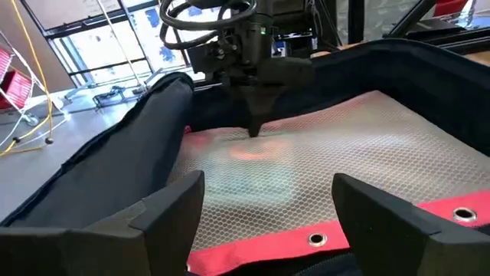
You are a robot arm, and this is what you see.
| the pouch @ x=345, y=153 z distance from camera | 28 centimetres |
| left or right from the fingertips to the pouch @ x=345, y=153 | right |
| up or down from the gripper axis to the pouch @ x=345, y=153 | down |
